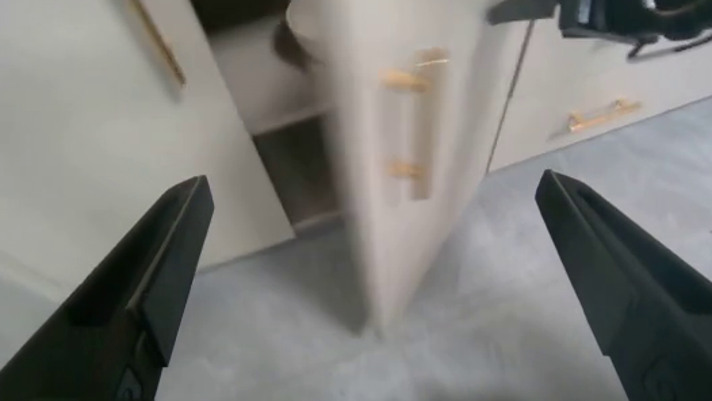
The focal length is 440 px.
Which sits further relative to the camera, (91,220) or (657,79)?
(657,79)

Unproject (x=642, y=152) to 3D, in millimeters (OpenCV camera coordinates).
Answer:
(640, -108, 995)

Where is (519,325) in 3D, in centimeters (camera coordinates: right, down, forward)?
(31.0, 23.9, 84.3)

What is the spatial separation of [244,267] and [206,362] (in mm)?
204

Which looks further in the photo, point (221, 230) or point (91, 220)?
point (221, 230)

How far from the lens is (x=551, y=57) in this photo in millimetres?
656

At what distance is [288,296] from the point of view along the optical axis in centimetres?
90.4

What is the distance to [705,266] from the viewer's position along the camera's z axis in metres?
0.866

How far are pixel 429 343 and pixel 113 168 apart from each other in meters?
0.623

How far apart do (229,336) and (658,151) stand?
39.93 inches

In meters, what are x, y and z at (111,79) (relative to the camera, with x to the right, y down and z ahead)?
(-0.247, -0.122, 0.434)

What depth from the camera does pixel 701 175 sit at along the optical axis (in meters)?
0.959

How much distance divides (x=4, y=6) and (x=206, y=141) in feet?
0.797

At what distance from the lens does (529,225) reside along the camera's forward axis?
0.934 m

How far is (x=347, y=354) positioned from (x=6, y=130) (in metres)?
0.644

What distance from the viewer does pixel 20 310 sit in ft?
2.141

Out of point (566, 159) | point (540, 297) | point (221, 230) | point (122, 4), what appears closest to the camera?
point (122, 4)

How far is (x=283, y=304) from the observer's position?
89.5 cm

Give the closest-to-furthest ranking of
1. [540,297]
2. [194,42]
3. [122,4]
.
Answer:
[122,4] → [194,42] → [540,297]

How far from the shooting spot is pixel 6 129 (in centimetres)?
43.8

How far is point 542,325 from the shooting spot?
0.840 metres

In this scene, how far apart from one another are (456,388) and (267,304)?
402 mm

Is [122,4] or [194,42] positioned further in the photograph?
[194,42]
